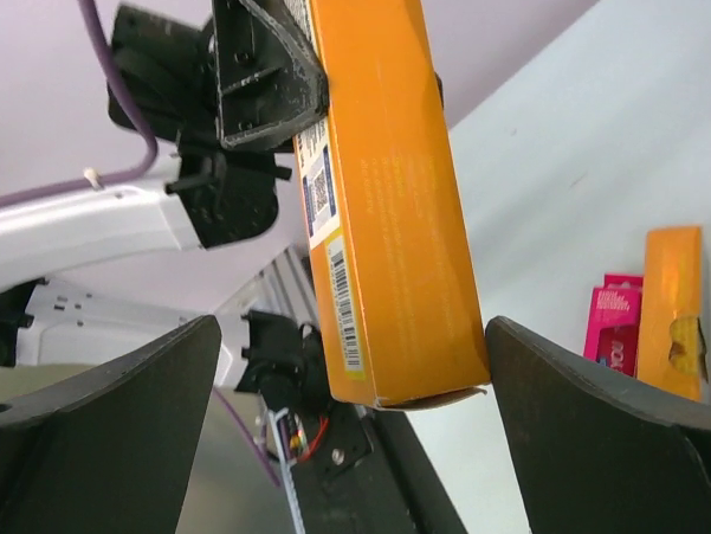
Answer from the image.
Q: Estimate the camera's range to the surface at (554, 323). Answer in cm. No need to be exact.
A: Roughly 46 cm
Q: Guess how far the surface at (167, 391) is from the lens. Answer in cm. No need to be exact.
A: Roughly 11 cm
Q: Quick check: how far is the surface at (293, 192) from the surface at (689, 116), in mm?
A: Roughly 525 mm
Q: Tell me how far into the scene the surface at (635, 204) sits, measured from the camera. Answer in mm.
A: Roughly 472 mm
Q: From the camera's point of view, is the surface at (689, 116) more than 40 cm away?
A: Yes
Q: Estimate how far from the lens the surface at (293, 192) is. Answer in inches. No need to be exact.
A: Roughly 29 in
